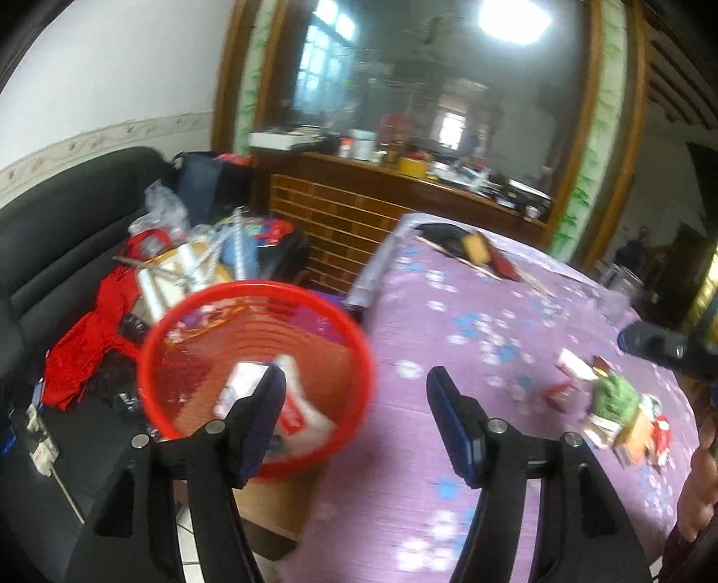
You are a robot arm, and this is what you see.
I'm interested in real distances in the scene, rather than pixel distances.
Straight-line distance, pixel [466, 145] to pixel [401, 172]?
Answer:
Straight line: 0.318 m.
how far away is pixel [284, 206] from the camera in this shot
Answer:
The camera is 1.068 m from pixel [284, 206].
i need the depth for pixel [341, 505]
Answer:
0.161 m or so.
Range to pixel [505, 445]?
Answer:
Its depth is about 0.063 m.
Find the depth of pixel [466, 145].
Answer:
Pixel [466, 145] sits about 0.879 m away.
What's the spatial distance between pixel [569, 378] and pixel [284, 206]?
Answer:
About 1.102 m.
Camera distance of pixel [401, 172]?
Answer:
0.847 m, roughly.
